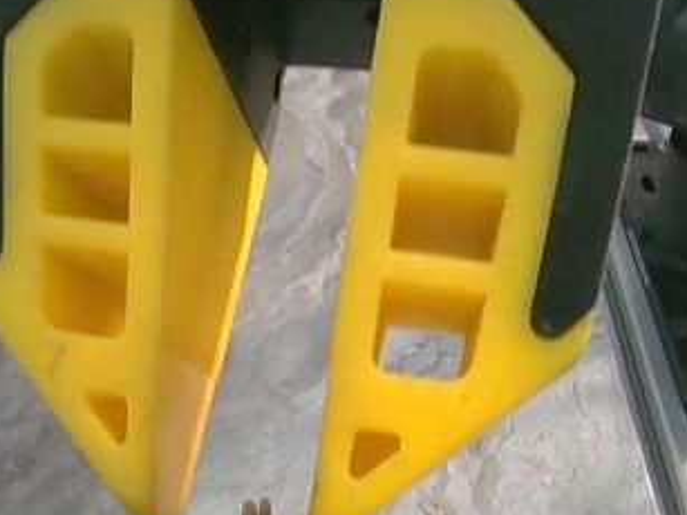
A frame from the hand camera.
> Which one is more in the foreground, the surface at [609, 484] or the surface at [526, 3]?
The surface at [526, 3] is closer.
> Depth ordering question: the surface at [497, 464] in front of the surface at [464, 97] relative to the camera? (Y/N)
N
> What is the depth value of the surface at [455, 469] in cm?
I'd estimate 34.8 centimeters.
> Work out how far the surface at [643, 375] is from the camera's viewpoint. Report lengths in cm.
38.7 centimeters.
